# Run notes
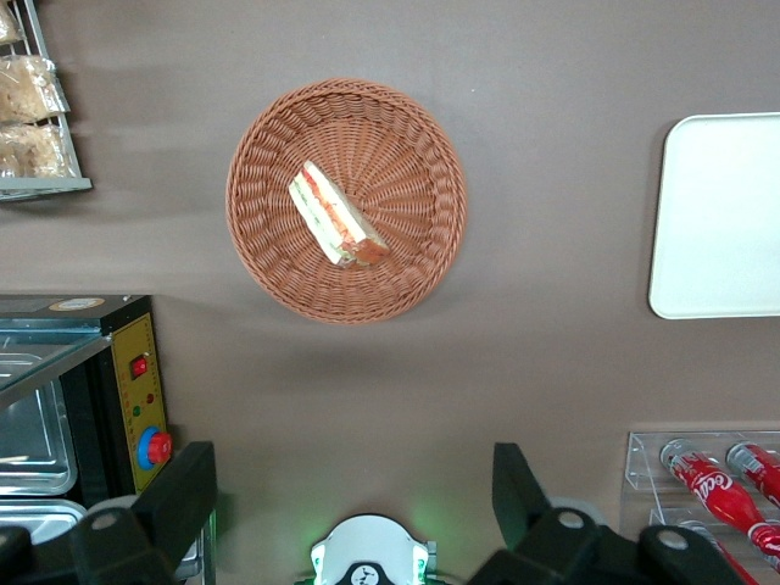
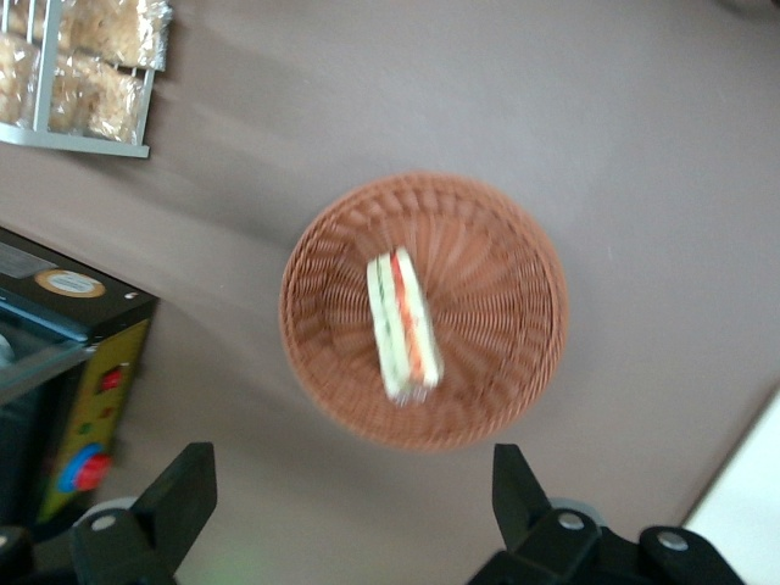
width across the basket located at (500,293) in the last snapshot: 11.5 in
